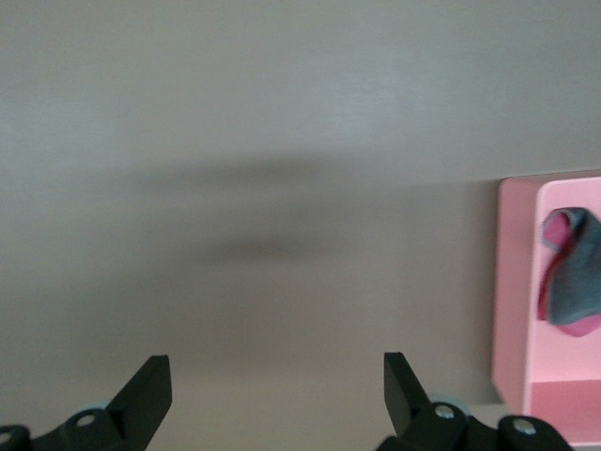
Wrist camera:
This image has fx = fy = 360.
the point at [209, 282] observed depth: 509 millimeters
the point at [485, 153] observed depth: 453 millimeters
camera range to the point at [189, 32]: 435 millimeters
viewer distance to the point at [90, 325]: 533 millimeters
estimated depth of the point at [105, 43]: 442 millimeters
